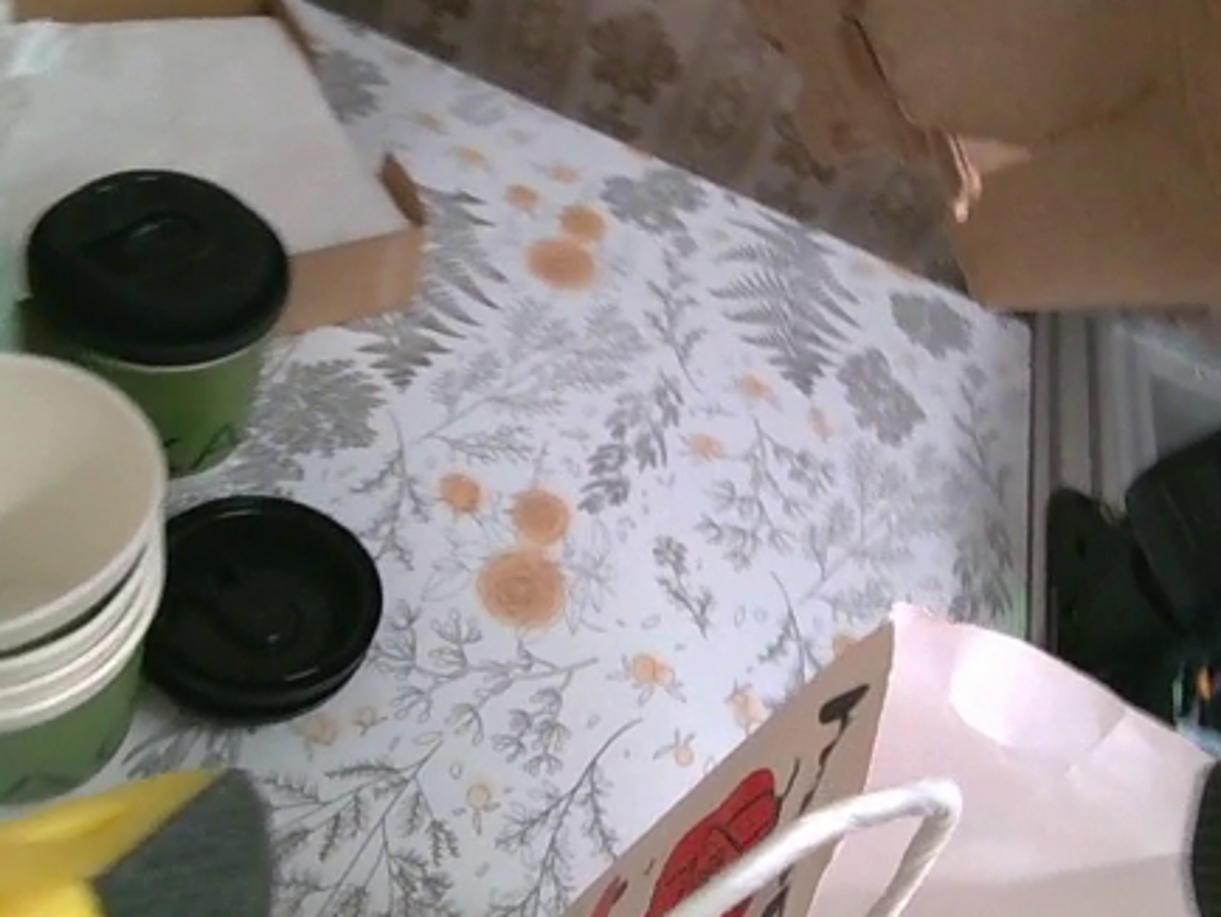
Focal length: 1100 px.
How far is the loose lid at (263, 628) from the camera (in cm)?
43.7
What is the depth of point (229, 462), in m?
0.483
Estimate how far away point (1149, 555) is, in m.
0.510
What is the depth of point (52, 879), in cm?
7.2
